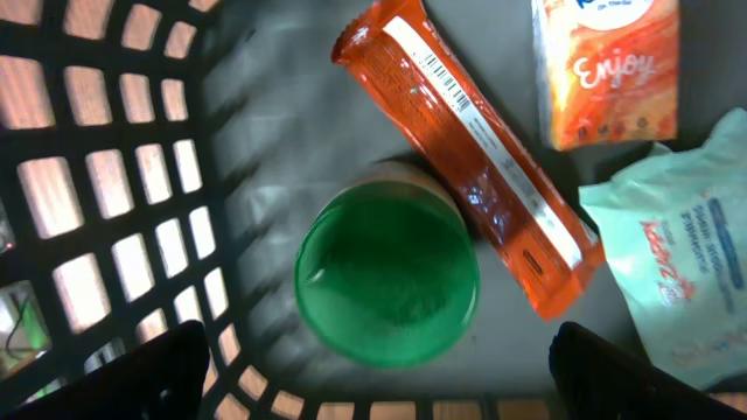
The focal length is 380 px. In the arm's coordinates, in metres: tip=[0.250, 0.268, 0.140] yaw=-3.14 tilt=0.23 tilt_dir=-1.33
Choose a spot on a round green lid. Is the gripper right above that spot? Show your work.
Round green lid: pixel (388, 274)
Going straight down, the gripper lands at: (379, 284)
Error right in the image ≈ 0.003 m
Error up in the image ≈ 0.004 m
Image right, in the arm's axes = (cos(yaw), sin(yaw)) = (cos(-3.14), sin(-3.14)) = (-1.000, -0.002)
Image up, in the arm's axes = (-sin(yaw), cos(yaw)) = (0.002, -1.000)
Move = error right × image right + error up × image up = 0.003 × (-1.000, -0.002) + 0.004 × (0.002, -1.000) = (-0.003, -0.004) m
New position = tip + move = (0.250, 0.268) + (-0.003, -0.004) = (0.247, 0.264) m
Length of the move = √((-0.003)² + (-0.004)²) = 0.005 m
Lined up (within 0.02 m)? 0.005 < 0.02, so yes
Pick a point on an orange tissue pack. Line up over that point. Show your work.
Orange tissue pack: pixel (607, 70)
Going straight down, the gripper lands at: (379, 284)
Error right in the image ≈ 0.094 m
Error up in the image ≈ 0.077 m
Image right, in the arm's axes = (cos(yaw), sin(yaw)) = (cos(-3.14), sin(-3.14)) = (-1.000, -0.002)
Image up, in the arm's axes = (-sin(yaw), cos(yaw)) = (0.002, -1.000)
Move = error right × image right + error up × image up = 0.094 × (-1.000, -0.002) + 0.077 × (0.002, -1.000) = (-0.094, -0.077) m
New position = tip + move = (0.250, 0.268) + (-0.094, -0.077) = (0.156, 0.191) m
Length of the move = √((-0.094)² + (-0.077)²) = 0.122 m
Lined up to begin with (within 0.02 m)? 0.122 ≥ 0.02, so no
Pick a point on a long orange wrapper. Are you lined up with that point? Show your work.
Long orange wrapper: pixel (479, 158)
Going straight down, the gripper lands at: (379, 284)
Error right in the image ≈ 0.045 m
Error up in the image ≈ 0.038 m
Image right, in the arm's axes = (cos(yaw), sin(yaw)) = (cos(-3.14), sin(-3.14)) = (-1.000, -0.002)
Image up, in the arm's axes = (-sin(yaw), cos(yaw)) = (0.002, -1.000)
Move = error right × image right + error up × image up = 0.045 × (-1.000, -0.002) + 0.038 × (0.002, -1.000) = (-0.045, -0.038) m
New position = tip + move = (0.250, 0.268) + (-0.045, -0.038) = (0.205, 0.230) m
Length of the move = √((-0.045)² + (-0.038)²) = 0.059 m
Lined up (within 0.02 m)? 0.059 ≥ 0.02, so no
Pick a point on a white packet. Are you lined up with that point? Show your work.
White packet: pixel (676, 274)
Going straight down, the gripper lands at: (379, 284)
Error right in the image ≈ 0.142 m
Error up in the image ≈ -0.016 m (measured in the arm's xy plane; from this camera angle, the point appears above the landing spot)
Image right, in the arm's axes = (cos(yaw), sin(yaw)) = (cos(-3.14), sin(-3.14)) = (-1.000, -0.002)
Image up, in the arm's axes = (-sin(yaw), cos(yaw)) = (0.002, -1.000)
Move = error right × image right + error up × image up = 0.142 × (-1.000, -0.002) + (-0.016) × (0.002, -1.000) = (-0.142, 0.016) m
New position = tip + move = (0.250, 0.268) + (-0.142, 0.016) = (0.108, 0.284) m
Length of the move = √((-0.142)² + 0.016²) = 0.143 m
Lined up (within 0.02 m)? 0.143 ≥ 0.02, so no
